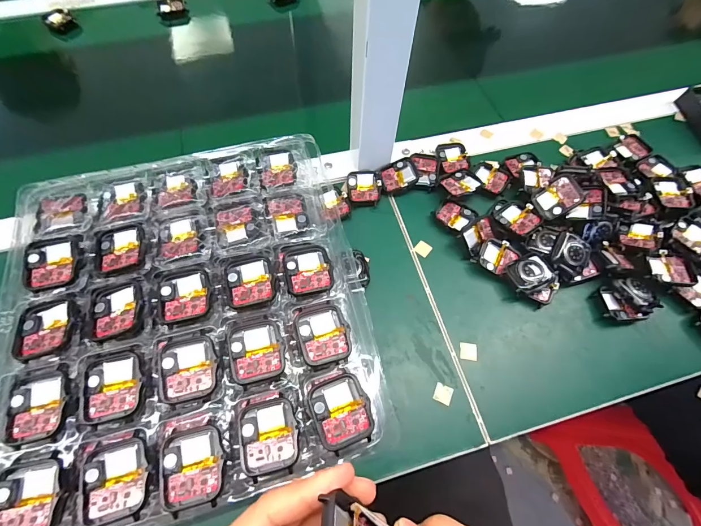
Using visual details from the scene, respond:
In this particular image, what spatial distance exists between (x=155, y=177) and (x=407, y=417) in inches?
12.61

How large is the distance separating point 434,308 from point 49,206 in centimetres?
36.8

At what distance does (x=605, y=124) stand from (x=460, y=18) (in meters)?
0.83

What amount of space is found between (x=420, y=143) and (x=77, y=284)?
0.38 m

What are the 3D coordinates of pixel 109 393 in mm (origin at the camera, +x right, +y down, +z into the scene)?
(-165, 90, 234)

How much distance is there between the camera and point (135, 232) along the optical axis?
0.960ft

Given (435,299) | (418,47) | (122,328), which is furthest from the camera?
(418,47)

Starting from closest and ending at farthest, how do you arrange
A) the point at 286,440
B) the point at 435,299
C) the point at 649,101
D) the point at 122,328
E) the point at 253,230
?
the point at 286,440, the point at 122,328, the point at 253,230, the point at 435,299, the point at 649,101

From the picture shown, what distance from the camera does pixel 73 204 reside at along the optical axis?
1.026 ft

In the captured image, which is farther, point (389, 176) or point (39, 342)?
point (389, 176)

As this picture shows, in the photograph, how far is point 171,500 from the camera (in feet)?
0.68

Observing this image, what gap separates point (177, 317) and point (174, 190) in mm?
133

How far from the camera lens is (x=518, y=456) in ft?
3.06

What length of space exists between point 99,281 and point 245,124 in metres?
0.31

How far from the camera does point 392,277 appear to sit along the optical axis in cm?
35.2

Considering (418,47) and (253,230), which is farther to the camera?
(418,47)

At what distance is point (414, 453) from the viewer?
0.29 meters

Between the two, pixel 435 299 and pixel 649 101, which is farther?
pixel 649 101

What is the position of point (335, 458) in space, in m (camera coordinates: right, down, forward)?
(-0.010, 0.128, 0.224)

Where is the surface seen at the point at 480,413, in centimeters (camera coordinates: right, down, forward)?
(11.5, 13.2, 30.0)

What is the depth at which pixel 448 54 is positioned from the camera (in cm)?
113.7

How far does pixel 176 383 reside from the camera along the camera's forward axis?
23.9 centimetres

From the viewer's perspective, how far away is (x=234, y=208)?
0.32 metres
